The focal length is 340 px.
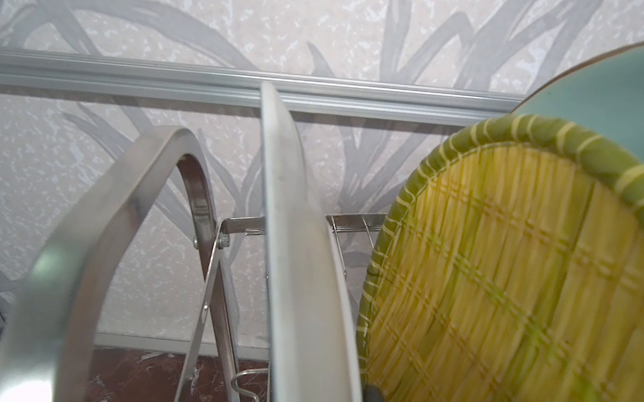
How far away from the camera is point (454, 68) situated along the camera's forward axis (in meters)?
0.35

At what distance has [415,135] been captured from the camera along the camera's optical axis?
38.7 cm

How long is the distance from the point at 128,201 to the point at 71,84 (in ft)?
1.20

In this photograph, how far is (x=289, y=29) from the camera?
1.152 ft

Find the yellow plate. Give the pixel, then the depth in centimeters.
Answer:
(519, 322), 11.5 centimeters

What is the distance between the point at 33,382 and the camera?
66 mm

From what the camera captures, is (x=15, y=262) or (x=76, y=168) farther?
(x=15, y=262)

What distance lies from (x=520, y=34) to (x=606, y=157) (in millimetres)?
315

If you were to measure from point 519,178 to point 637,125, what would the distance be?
0.04 m

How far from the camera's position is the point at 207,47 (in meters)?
0.36

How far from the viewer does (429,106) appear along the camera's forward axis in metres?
0.35

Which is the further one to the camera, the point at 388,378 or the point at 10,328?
the point at 388,378

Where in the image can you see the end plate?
(286, 270)

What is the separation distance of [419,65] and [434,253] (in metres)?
0.25

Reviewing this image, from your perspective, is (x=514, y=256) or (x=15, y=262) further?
(x=15, y=262)

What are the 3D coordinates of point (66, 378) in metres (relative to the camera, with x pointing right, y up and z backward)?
(-0.051, -0.033, -0.069)

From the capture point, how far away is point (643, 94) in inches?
4.39

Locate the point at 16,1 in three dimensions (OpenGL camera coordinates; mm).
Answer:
(-308, 189, -362)

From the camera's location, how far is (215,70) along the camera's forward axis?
35.8 centimetres
